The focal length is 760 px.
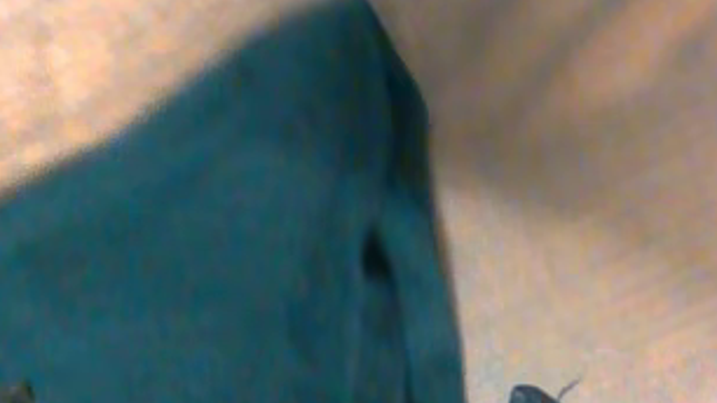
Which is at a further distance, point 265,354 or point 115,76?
point 115,76

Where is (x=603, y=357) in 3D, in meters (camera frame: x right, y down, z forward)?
(0.061, 0.039, 0.203)

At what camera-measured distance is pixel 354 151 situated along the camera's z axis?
0.719 feet

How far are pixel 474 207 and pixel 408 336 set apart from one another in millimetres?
40

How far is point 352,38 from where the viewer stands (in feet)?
0.738

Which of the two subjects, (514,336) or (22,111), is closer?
(514,336)

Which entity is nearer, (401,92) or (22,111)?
(401,92)

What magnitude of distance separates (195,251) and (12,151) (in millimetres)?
79

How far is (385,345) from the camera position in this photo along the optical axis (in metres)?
0.214

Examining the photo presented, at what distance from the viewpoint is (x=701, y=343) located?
199mm

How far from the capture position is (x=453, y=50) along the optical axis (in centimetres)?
22.2

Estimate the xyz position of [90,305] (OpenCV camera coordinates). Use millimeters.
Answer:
(-84, 33, 232)

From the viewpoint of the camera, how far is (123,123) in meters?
0.241

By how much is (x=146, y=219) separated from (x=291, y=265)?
49mm

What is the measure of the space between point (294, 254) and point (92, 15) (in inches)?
4.32

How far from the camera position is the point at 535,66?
0.216 metres

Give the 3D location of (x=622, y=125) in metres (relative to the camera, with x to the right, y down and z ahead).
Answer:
(0.069, -0.020, 0.210)

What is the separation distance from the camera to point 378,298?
0.706ft

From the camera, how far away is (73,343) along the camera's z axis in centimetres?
23.2

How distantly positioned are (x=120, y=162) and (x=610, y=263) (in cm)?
14.7
